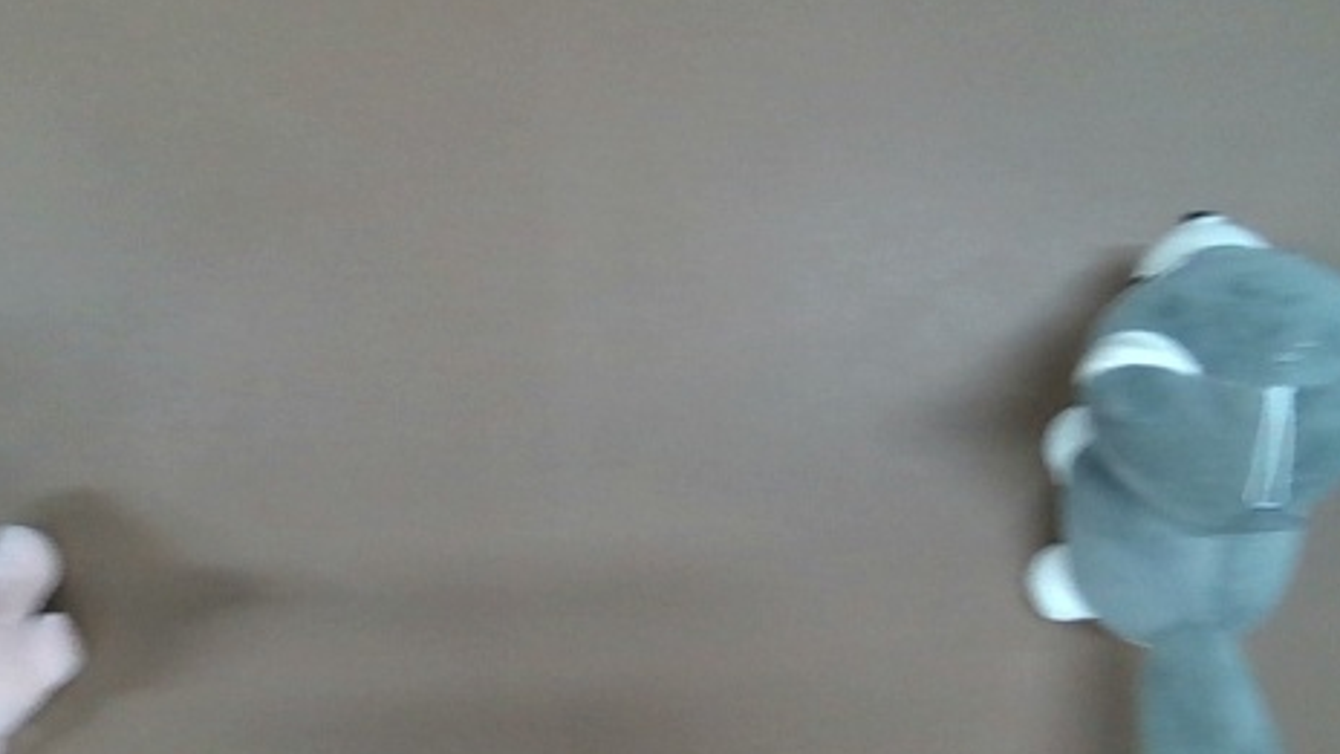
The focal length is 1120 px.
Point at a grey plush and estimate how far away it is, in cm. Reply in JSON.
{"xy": [1243, 377], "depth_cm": 42.0}
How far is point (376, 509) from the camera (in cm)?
62.6
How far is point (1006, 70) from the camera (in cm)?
56.3
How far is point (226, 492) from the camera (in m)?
0.637
